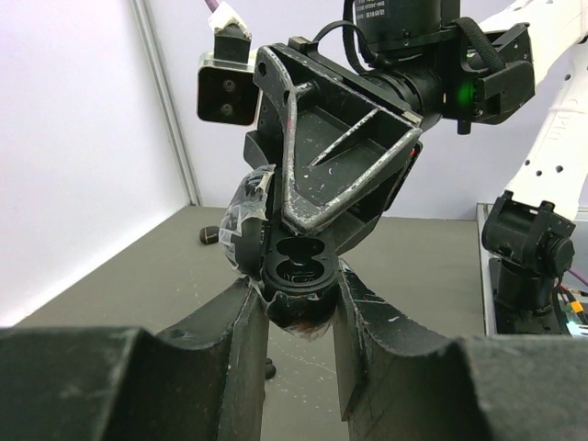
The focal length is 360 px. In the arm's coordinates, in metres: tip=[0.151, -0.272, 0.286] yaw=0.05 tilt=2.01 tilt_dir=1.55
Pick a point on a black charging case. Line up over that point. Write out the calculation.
Black charging case: at (296, 266)
Going straight down, the gripper lands at: (301, 267)
Offset right in the image ~ 0.001 m
Offset up in the image ~ -0.020 m
Image right, in the arm's axes = (cos(yaw), sin(yaw)) = (cos(0.05), sin(0.05)) = (0.999, 0.050)
Image up, in the arm's axes = (-sin(yaw), cos(yaw)) = (-0.050, 0.999)
Move = offset right * image right + offset up * image up = 0.001 * (0.999, 0.050) + (-0.020) * (-0.050, 0.999) = (0.002, -0.020) m
Target = tip + move = (0.151, -0.272) + (0.002, -0.020) = (0.153, -0.292) m
Length of the move = sqrt(0.002**2 + (-0.020)**2) = 0.02010 m
Already lined up (within 0.02 m)? 0.02010 >= 0.02, so no
